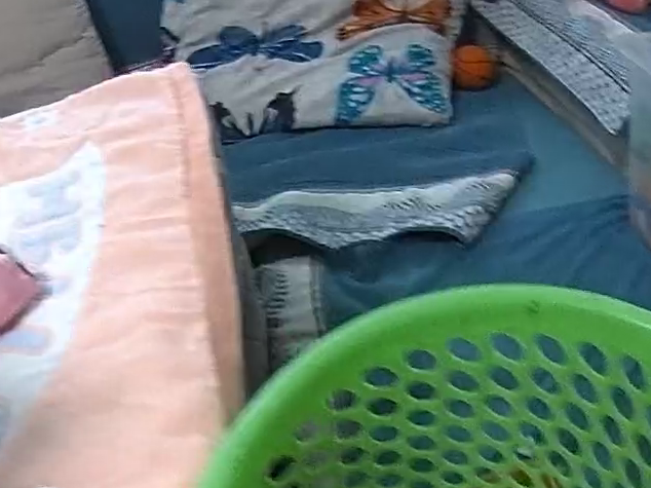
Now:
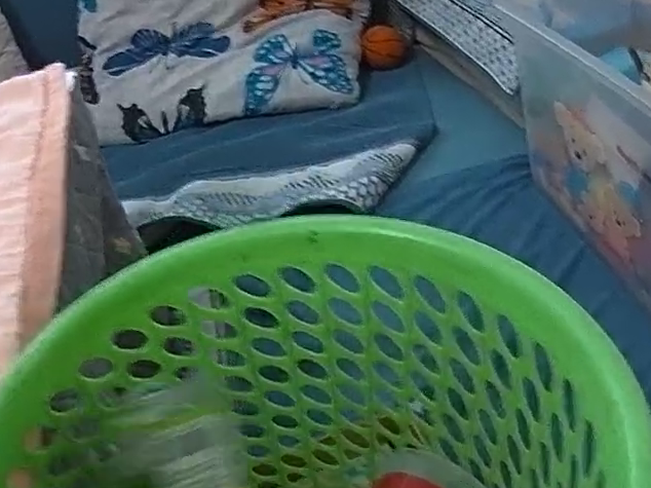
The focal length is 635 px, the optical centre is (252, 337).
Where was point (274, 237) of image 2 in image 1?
[494, 305]
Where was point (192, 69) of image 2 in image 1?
[282, 72]
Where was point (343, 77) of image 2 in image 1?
[438, 96]
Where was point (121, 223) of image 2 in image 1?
[238, 238]
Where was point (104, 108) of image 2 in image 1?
hidden
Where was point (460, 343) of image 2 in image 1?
out of view
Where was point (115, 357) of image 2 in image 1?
[327, 418]
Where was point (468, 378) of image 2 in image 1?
out of view
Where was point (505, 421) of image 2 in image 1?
out of view
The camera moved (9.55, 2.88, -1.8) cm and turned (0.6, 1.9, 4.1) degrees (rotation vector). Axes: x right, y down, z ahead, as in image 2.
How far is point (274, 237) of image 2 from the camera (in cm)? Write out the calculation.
Match in image 1: (494, 305)
Lens distortion: too large to triangulate
Depth: about 31.4 cm
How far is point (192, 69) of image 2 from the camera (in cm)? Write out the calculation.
Match in image 1: (282, 72)
Lens distortion: too large to triangulate
Depth: about 109.2 cm
